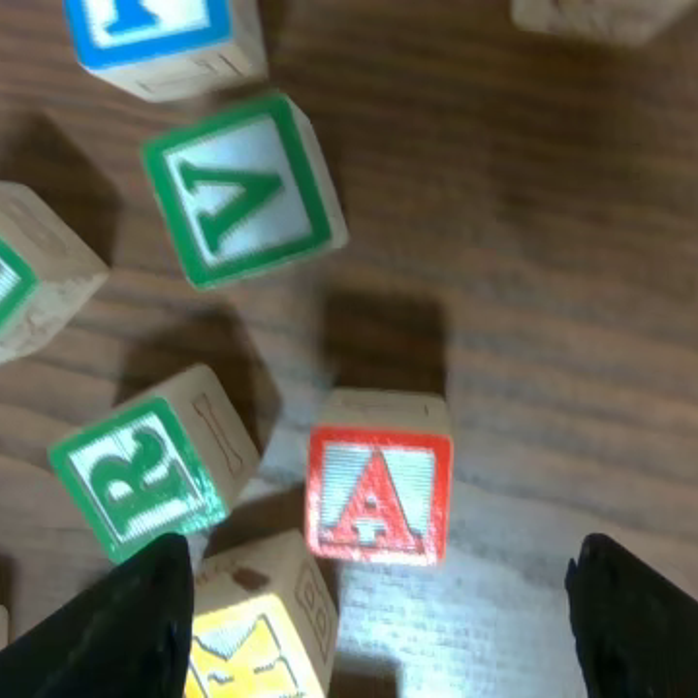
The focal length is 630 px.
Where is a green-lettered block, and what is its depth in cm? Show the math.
Position in the image: (154, 466)
Edge pixels: (125, 404), (196, 529)
Span in pixels = √((196 − 125)² + (529 − 404)²) = 144 px
Real span ≈ 3.0 cm
Distance from the camera = focal length × real span ÷ span in pixels = 630 × 3.0 ÷ 144 = 13.1 cm
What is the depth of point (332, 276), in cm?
15.2
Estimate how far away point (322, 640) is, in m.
0.150
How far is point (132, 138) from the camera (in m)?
0.148
